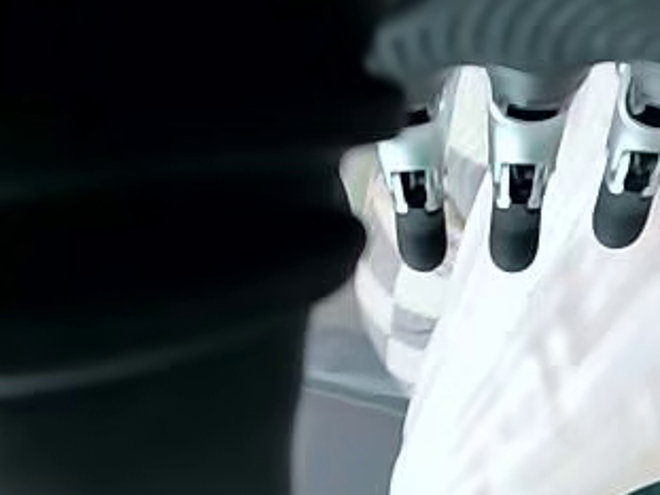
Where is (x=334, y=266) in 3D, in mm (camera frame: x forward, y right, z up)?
(68, 1, -2)

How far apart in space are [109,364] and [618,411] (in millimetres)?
304

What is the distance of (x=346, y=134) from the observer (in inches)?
2.55

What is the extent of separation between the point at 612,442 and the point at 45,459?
30.1 cm

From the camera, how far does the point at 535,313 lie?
0.47 metres

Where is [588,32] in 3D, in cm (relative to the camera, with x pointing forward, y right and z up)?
(8.4, 3.3, 2.7)

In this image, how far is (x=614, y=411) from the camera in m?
0.31

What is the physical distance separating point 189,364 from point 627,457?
28.3 centimetres

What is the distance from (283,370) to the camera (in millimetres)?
70

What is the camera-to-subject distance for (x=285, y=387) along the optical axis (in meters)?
0.07

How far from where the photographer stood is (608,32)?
0.275 feet

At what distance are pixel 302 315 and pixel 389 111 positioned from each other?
23mm

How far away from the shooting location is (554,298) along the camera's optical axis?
44.1 centimetres

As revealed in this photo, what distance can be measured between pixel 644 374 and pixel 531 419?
0.14m

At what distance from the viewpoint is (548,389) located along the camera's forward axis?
1.321 feet

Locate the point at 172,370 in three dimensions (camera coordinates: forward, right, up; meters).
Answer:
(0.063, -0.015, -0.012)

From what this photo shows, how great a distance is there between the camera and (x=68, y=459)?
65mm

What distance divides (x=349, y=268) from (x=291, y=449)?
24 mm
